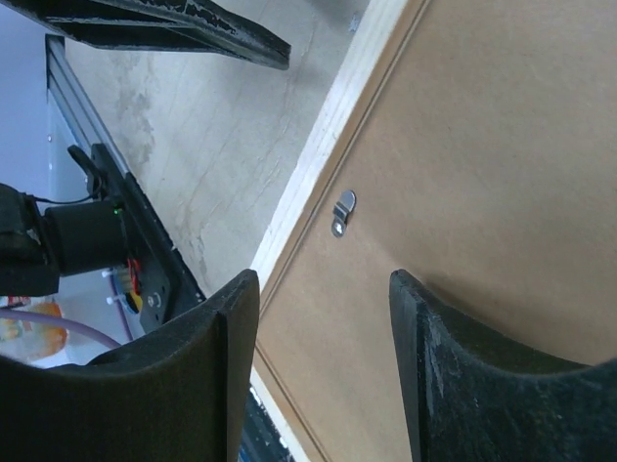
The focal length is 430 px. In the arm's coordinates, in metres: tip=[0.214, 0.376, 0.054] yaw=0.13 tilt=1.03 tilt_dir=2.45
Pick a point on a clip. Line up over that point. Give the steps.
Clip: at (342, 212)
Going straight down, the gripper lands at: (391, 258)
Gap right in the image ≈ -0.024 m
Gap up in the image ≈ 0.016 m
Image right, in the arm's axes = (cos(yaw), sin(yaw)) = (cos(0.13), sin(0.13)) = (0.992, 0.130)
Image up, in the arm's axes = (-sin(yaw), cos(yaw)) = (-0.130, 0.992)
Move = gap right × image right + gap up × image up = -0.024 × (0.992, 0.130) + 0.016 × (-0.130, 0.992) = (-0.026, 0.013) m
New position = tip + move = (0.214, 0.376) + (-0.026, 0.013) = (0.188, 0.389) m
Length of the move = √((-0.026)² + 0.013²) = 0.029 m
Lined up to begin with (within 0.02 m)? 0.029 ≥ 0.02, so no
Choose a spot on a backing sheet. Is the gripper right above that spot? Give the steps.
Backing sheet: at (542, 140)
Going straight down, the gripper lands at: (391, 258)
Gap right in the image ≈ 0.054 m
Gap up in the image ≈ 0.047 m
Image right, in the arm's axes = (cos(yaw), sin(yaw)) = (cos(0.13), sin(0.13)) = (0.992, 0.130)
Image up, in the arm's axes = (-sin(yaw), cos(yaw)) = (-0.130, 0.992)
Move = gap right × image right + gap up × image up = 0.054 × (0.992, 0.130) + 0.047 × (-0.130, 0.992) = (0.047, 0.054) m
New position = tip + move = (0.214, 0.376) + (0.047, 0.054) = (0.261, 0.430) m
Length of the move = √(0.047² + 0.054²) = 0.072 m
Lined up (within 0.02 m)? 0.072 ≥ 0.02, so no
